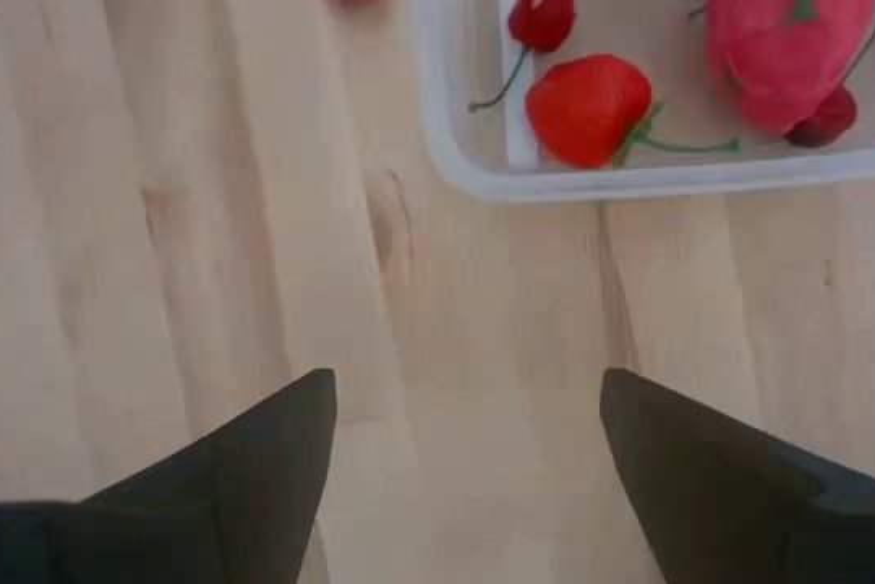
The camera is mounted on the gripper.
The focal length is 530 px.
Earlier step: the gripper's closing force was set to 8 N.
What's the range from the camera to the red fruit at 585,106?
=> 17.8cm
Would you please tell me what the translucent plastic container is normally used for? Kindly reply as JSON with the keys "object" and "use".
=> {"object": "translucent plastic container", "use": "storing and carrying items"}
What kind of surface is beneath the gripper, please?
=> A light wooden surface
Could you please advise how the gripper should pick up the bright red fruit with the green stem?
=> Grip it gently around its body rather than pulling on the thin stem.
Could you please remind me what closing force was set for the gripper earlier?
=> The gripper's closing force was set to 8 N.
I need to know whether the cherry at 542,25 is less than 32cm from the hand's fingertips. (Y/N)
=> Y
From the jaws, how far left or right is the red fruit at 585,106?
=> 4.3cm to the right
